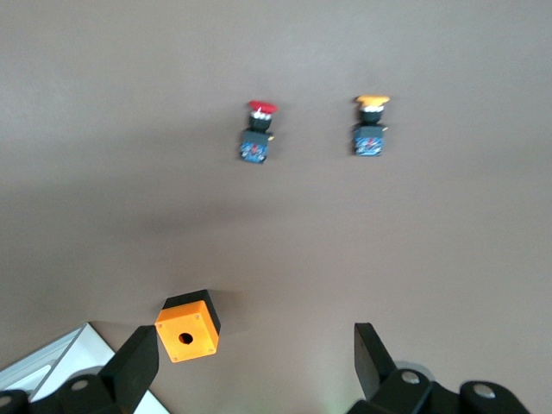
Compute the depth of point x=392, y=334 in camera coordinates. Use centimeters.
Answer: Point x=392, y=334 sits about 58.3 centimeters away.
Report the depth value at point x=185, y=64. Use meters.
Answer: It's roughly 0.432 meters from the lens.
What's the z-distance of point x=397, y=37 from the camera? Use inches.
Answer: I'd say 16.8 inches.
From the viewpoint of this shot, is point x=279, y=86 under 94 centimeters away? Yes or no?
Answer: Yes
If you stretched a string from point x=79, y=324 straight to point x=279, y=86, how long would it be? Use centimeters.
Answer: Around 50.5 centimeters.
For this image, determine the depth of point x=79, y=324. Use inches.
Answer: Point x=79, y=324 sits about 22.0 inches away.
